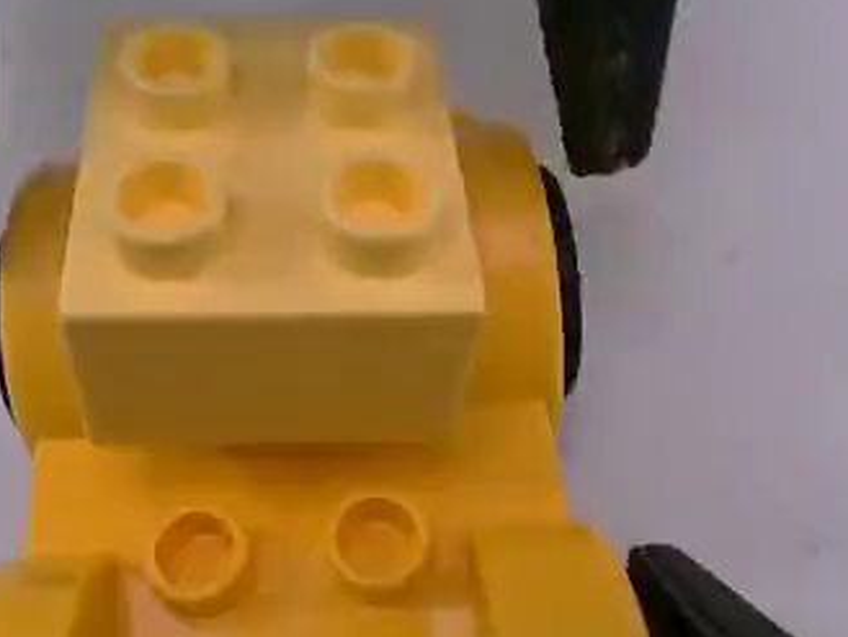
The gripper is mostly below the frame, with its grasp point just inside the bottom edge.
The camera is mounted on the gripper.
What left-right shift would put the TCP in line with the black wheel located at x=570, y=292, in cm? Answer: 2.8 cm right
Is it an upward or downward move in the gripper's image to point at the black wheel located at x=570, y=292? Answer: up
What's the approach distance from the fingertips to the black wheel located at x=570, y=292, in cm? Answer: 2.4 cm
